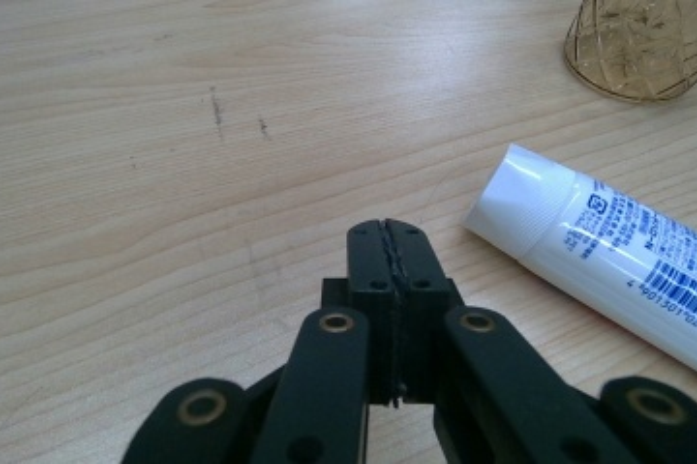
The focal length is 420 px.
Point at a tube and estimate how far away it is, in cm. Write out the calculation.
Pixel: (653, 275)
Opposite edges: (603, 314), (663, 215)
Size in pixels = √((663 - 603)² + (314 - 215)²) = 116 px
Physical size ≈ 3.9 cm
Depth = focal length · physical size / size in pixels = 420 · 3.9 / 116 = 14.1 cm
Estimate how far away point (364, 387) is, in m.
0.059
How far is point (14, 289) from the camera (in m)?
0.162
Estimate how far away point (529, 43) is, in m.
0.250
